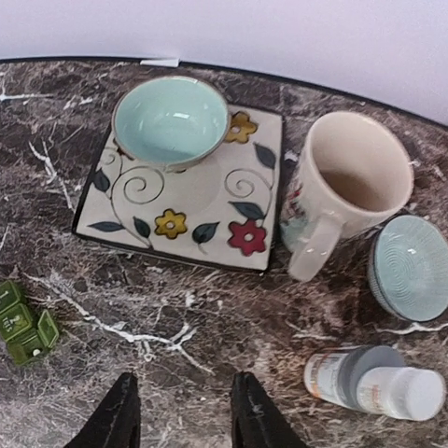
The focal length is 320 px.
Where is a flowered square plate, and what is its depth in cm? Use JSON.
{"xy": [208, 214], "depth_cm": 33.6}
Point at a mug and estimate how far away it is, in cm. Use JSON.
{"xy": [351, 182], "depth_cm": 28.1}
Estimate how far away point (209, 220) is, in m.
0.333
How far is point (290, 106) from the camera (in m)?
0.403
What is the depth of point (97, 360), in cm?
29.1
